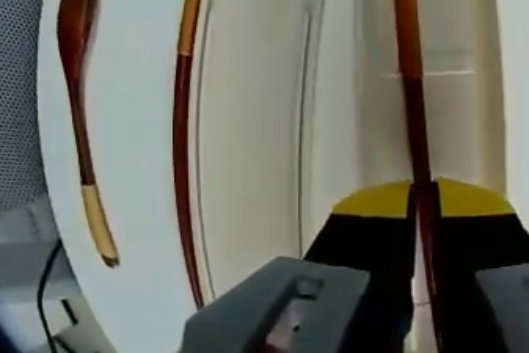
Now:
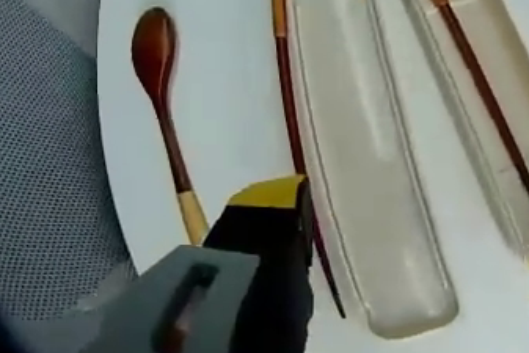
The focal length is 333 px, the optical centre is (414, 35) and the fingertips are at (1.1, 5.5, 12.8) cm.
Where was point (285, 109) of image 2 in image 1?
[174, 151]
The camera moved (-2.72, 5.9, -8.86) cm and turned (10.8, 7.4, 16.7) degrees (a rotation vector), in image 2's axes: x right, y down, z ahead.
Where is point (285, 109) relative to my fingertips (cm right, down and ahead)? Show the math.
In image 1: (174, 151)
Lens distortion: too large to triangulate
Depth ≈ 17.9 cm
Right of the camera ≈ -7.5 cm
Down from the camera ≈ 4.3 cm
Offset = (right, down, depth) - fingertips = (-7.5, 4.3, 17.9) - (1.1, 5.5, 12.8) = (-8.6, -1.2, 5.1) cm
Is that point where the fingertips would close? no
